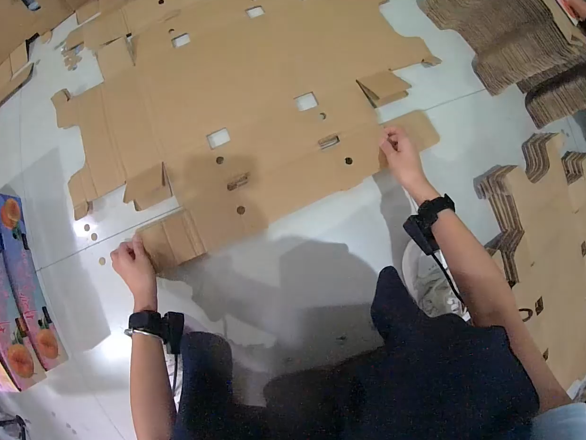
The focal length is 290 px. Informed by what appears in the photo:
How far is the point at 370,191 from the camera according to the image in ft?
1.66

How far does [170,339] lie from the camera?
391 millimetres

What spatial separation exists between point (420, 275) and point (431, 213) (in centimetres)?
12.8

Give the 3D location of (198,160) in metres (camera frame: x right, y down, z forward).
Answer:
(-0.168, -0.103, 0.485)

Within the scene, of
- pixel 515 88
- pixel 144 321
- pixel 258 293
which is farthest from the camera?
pixel 515 88

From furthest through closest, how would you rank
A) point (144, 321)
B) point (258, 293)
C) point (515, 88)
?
point (515, 88), point (258, 293), point (144, 321)

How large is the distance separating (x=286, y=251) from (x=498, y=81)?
62.7cm

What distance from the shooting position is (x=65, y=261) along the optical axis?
1.506 ft

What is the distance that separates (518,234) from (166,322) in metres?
0.69

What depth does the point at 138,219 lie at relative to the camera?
48.2 cm

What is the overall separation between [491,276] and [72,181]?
0.70 m

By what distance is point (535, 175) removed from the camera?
1.580 feet

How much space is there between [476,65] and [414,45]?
0.19 meters

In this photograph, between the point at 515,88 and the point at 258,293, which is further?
the point at 515,88

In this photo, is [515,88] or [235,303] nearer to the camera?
[235,303]

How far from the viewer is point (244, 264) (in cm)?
48.0

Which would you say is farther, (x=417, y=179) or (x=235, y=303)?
(x=235, y=303)

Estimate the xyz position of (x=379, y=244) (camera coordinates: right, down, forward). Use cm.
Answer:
(15.7, 4.6, 51.0)

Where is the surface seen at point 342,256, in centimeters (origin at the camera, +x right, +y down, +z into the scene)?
(8.7, 6.5, 49.9)

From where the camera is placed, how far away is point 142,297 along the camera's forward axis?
380mm

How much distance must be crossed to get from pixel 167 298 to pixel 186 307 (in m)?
0.04

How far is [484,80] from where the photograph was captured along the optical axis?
0.54 metres

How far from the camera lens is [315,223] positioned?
0.49 meters
